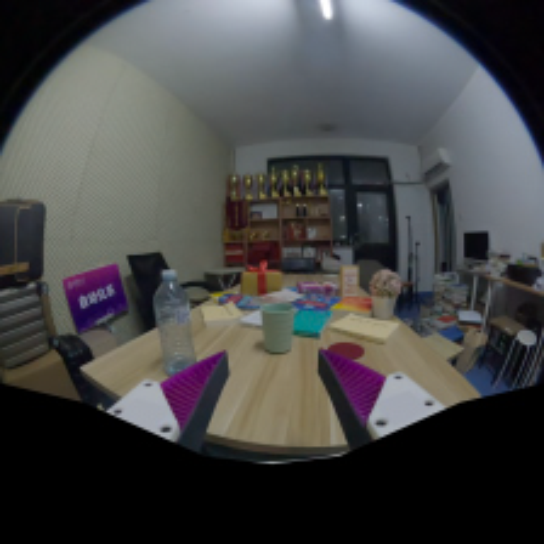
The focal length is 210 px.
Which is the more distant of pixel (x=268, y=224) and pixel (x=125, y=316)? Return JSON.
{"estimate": "pixel (x=268, y=224)"}
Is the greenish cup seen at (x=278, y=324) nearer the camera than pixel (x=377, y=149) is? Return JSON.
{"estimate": true}
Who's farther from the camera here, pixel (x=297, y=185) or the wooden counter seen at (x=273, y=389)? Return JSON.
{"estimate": "pixel (x=297, y=185)"}
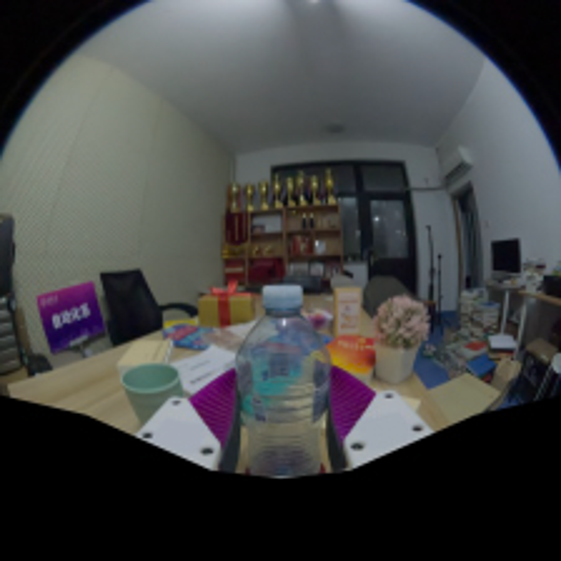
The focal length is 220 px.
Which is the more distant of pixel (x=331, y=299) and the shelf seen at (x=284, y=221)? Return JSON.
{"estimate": "shelf seen at (x=284, y=221)"}
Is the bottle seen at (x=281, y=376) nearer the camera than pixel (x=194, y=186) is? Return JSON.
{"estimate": true}
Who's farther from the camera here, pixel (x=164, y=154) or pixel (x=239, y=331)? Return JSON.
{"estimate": "pixel (x=164, y=154)"}
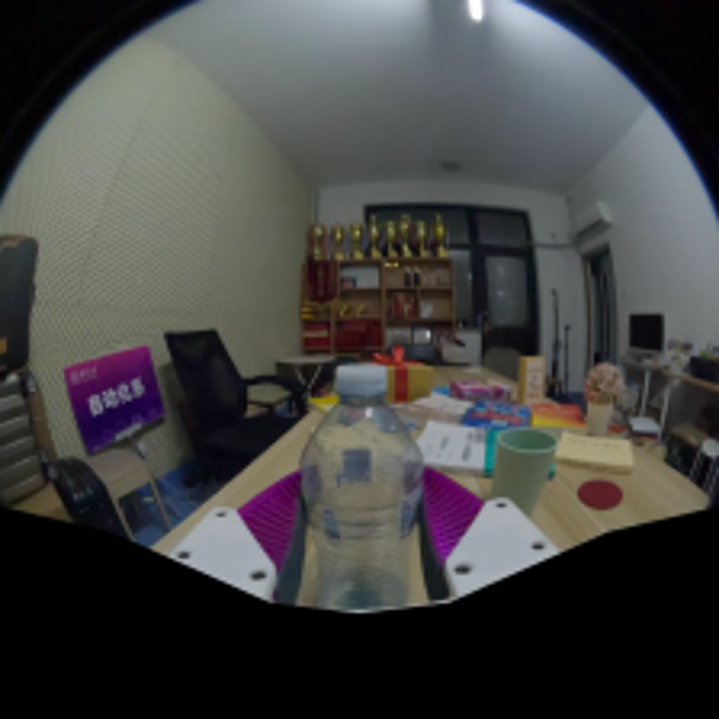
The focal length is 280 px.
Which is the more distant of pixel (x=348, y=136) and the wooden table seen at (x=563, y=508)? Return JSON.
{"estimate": "pixel (x=348, y=136)"}
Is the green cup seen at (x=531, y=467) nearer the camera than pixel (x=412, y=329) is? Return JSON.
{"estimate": true}
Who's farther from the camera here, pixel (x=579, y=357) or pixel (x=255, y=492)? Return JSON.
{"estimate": "pixel (x=579, y=357)"}
